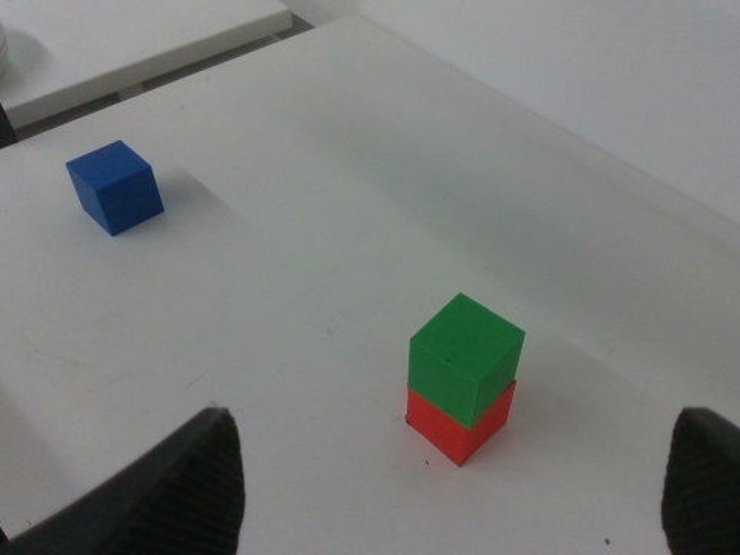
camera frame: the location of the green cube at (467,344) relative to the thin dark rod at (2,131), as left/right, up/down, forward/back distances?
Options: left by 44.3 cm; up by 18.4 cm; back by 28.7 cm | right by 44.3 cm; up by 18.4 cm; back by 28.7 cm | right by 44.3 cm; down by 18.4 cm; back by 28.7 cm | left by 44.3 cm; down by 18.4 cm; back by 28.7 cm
right by 44.3 cm; down by 18.4 cm; back by 28.7 cm

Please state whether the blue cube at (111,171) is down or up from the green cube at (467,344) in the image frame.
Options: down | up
up

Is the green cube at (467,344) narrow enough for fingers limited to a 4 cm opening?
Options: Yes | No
No

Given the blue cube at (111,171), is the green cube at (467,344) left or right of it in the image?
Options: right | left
right

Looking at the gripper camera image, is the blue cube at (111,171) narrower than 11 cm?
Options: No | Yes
Yes

